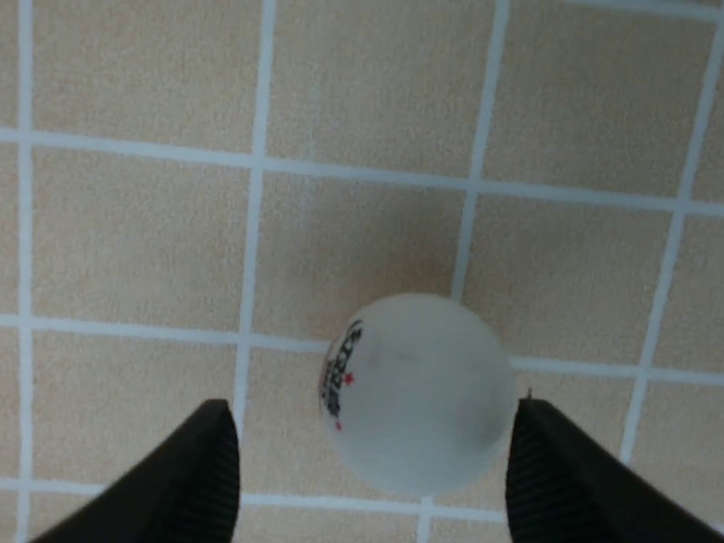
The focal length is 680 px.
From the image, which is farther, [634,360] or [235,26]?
[634,360]

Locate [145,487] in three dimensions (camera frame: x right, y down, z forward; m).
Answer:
(-0.027, 0.027, 0.086)

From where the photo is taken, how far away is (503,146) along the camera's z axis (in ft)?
0.49

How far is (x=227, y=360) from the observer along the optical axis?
15.6 centimetres

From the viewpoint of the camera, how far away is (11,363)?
0.15 metres

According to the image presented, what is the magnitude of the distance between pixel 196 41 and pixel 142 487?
93 mm

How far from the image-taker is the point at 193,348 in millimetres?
155

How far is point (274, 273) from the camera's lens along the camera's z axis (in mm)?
153

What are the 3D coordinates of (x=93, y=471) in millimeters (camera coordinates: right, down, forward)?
(-63, 47, 160)

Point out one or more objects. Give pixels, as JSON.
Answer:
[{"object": "printed ball", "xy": [418, 397]}]

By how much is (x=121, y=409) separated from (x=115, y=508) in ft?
0.27

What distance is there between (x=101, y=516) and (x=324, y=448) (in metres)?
0.09

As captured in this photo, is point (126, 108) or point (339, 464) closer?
point (126, 108)

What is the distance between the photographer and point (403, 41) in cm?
14.3

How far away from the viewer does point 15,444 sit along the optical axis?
158mm

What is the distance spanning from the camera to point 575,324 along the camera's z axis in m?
0.16

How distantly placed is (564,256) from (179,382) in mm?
93
